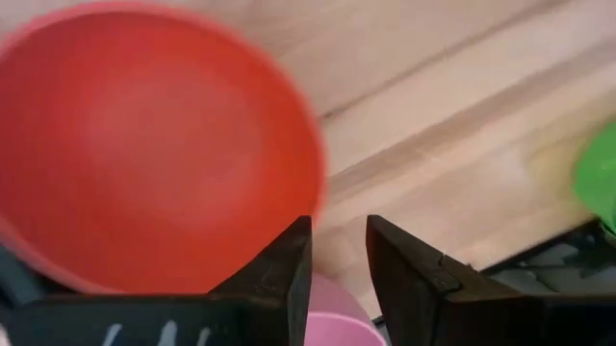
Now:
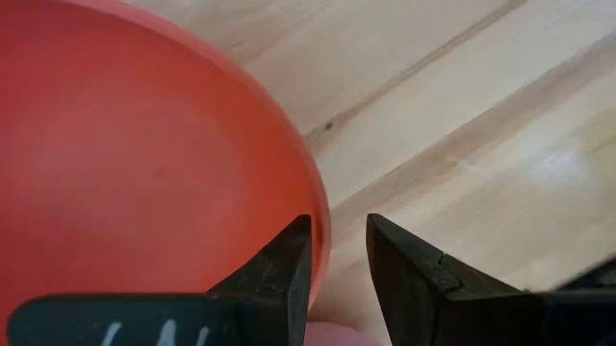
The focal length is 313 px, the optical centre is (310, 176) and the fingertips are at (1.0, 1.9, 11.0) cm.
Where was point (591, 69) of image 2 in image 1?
[534, 92]
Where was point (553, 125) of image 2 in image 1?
[501, 133]
